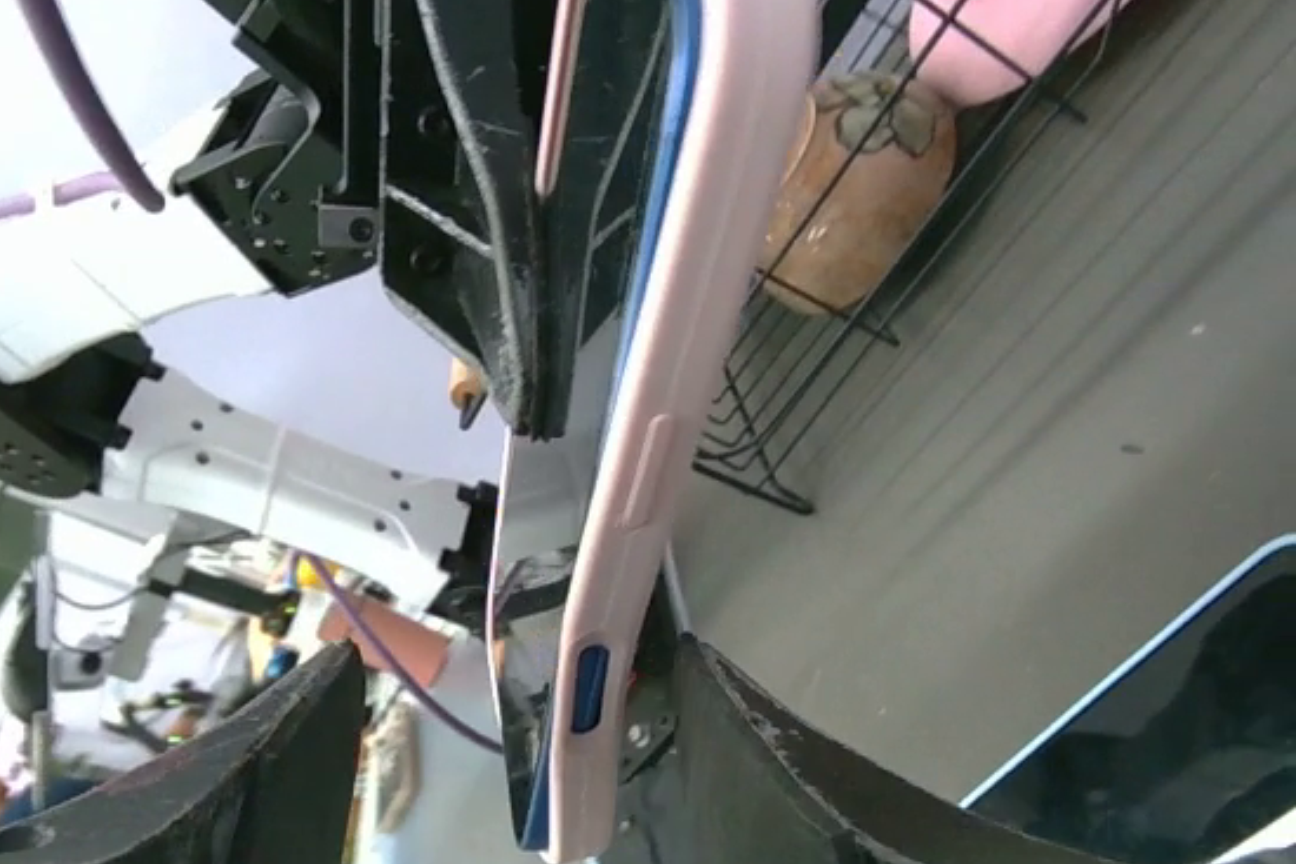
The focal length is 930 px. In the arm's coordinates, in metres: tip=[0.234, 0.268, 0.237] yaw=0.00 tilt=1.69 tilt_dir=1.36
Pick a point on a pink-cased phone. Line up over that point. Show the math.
Pink-cased phone: at (759, 8)
Going straight down, the gripper lands at: (548, 672)
Error right in the image: about 0.093 m
Error up in the image: about -0.006 m, after correcting for the viewing angle (in raw pixels, the point is above the landing spot)
Image right, in the arm's axes = (cos(yaw), sin(yaw)) = (cos(0.00), sin(0.00)) = (1.000, 0.000)
Image up, in the arm's axes = (-sin(yaw), cos(yaw)) = (0.000, 1.000)
Move = error right * image right + error up * image up = 0.093 * (1.000, 0.000) + (-0.006) * (0.000, 1.000) = (0.093, -0.006) m
Target = tip + move = (0.234, 0.268) + (0.093, -0.006) = (0.327, 0.262) m
Distance to move = sqrt(0.093^2 + (-0.006)^2) = 0.093 m
Lined up before moving (within 0.02 m)? 0.093 >= 0.02, so no
